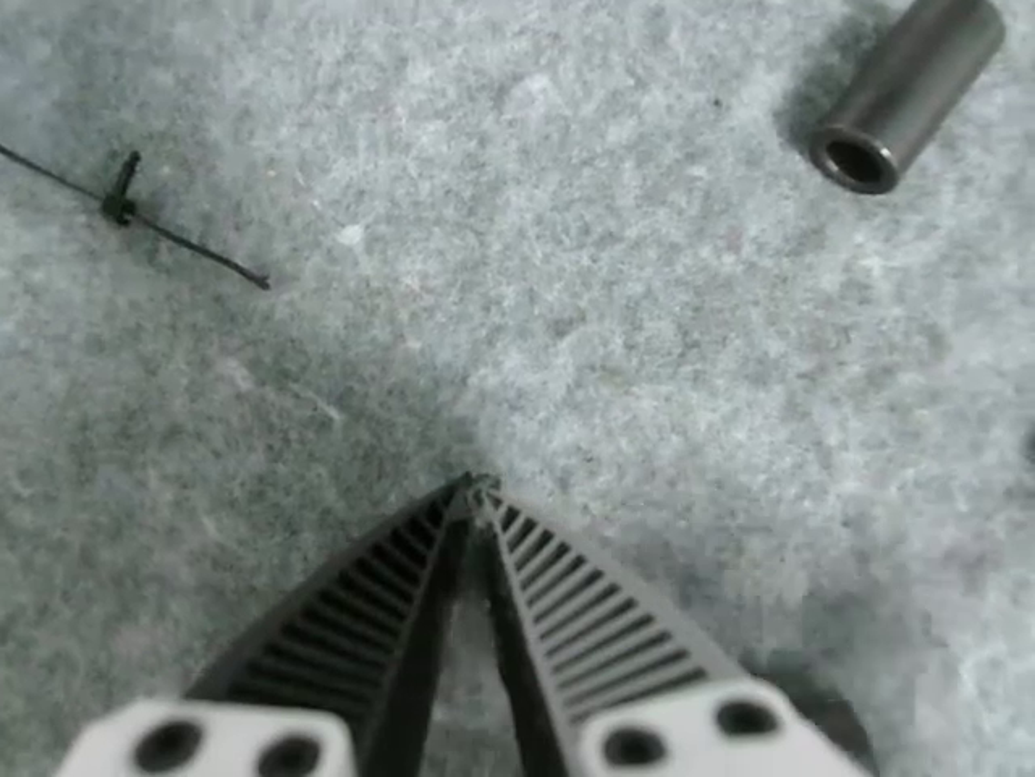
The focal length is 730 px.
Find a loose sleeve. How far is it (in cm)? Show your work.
Pixel: (906, 91)
Opposite edges: (869, 59), (946, 117)
Apparent size = √((946 - 869)² + (117 - 59)²) = 96 px
Real size ≈ 1.6 cm
Distance = focal length × real size / apparent size = 730 × 1.6 / 96 = 12.2 cm
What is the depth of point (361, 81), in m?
0.138
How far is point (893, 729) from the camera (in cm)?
12.6
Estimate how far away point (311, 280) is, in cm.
13.6
